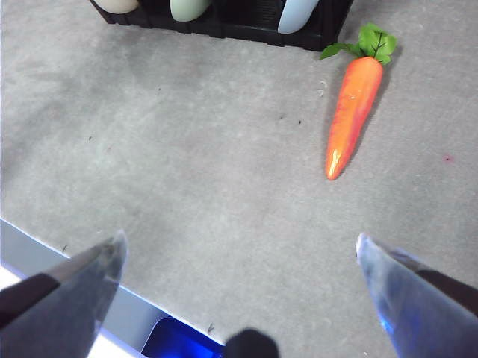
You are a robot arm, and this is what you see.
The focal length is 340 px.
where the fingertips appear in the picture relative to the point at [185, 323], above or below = above
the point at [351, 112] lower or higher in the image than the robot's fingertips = higher
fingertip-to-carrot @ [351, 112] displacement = 4 in to the right, 0 in up and 9 in forward
